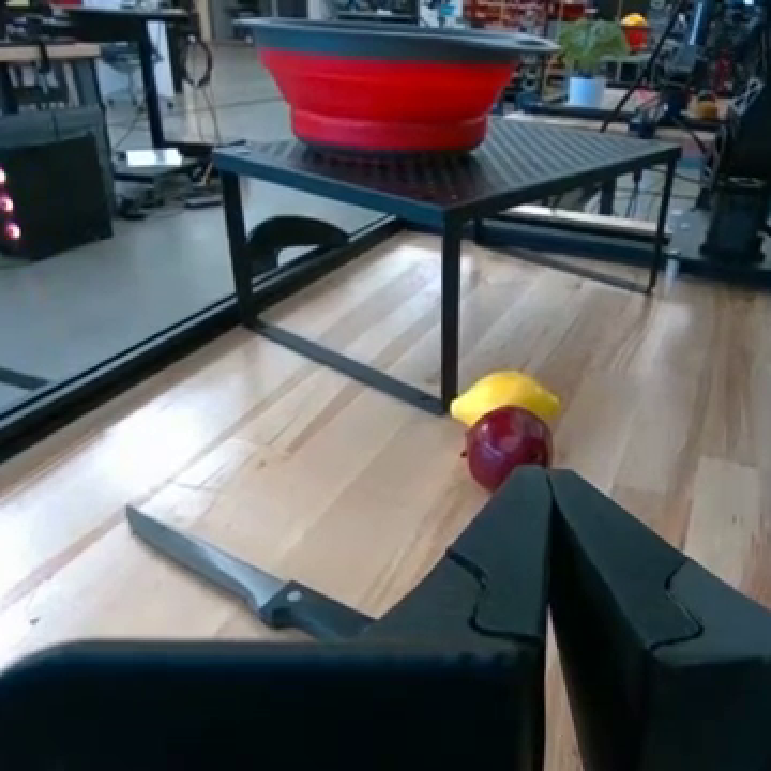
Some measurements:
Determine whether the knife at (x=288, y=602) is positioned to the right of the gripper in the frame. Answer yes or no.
No
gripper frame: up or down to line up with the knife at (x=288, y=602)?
Down
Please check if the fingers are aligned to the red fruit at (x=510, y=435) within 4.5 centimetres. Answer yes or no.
No
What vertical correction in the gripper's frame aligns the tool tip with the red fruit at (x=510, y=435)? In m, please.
Down by 0.093 metres
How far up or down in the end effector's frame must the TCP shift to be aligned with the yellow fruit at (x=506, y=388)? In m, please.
Down by 0.085 metres
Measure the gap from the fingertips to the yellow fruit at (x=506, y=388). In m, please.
0.308 metres
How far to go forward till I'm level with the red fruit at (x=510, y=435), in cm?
24.3 centimetres
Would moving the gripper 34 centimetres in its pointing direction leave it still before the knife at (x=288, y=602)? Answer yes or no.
No
